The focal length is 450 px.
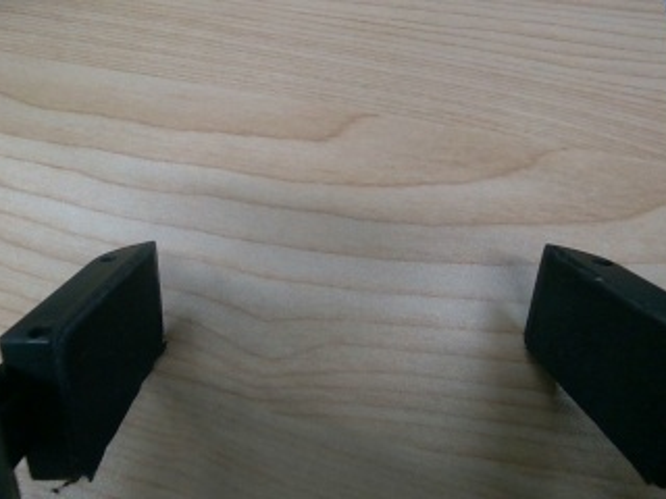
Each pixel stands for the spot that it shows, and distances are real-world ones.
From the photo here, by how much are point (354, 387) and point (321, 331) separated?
0.014m

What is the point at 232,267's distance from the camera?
0.107 metres

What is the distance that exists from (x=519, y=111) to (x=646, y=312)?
84 millimetres

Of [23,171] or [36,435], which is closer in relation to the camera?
[36,435]

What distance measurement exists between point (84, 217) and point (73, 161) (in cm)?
1.9

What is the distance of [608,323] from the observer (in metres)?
0.073

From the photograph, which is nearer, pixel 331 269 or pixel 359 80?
pixel 331 269

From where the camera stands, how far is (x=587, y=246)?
114 mm

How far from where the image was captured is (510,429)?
0.307 ft

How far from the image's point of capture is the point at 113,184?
0.380ft

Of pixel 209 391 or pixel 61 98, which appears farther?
pixel 61 98

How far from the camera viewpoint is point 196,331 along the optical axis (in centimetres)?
9.9

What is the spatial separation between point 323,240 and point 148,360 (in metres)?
0.049

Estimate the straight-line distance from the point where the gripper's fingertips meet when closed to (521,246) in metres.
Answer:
0.046

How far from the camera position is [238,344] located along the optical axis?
9.8 centimetres

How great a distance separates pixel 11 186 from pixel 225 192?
2.28 inches

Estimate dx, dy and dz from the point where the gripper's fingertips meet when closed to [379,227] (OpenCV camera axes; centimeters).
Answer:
(1.1, -1.4, 0.1)

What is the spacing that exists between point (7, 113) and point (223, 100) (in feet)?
0.210

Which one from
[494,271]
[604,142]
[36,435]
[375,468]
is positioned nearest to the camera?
[36,435]

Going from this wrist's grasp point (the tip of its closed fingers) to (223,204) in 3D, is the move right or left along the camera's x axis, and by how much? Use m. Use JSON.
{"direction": "left", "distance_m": 0.028}

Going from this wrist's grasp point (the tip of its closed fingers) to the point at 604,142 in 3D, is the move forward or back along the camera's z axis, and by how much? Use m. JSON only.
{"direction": "forward", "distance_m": 0.018}

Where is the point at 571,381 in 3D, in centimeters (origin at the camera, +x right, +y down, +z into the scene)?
(4.1, 2.3, 8.1)

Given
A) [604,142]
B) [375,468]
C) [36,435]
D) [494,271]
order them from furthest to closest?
[604,142] → [494,271] → [375,468] → [36,435]

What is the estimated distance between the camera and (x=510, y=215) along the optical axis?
0.118 metres

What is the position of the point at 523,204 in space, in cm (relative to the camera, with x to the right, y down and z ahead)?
(4.8, -1.1, 11.9)

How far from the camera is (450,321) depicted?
0.104m

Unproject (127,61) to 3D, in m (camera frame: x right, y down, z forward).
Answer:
(-0.065, -0.060, 0.137)
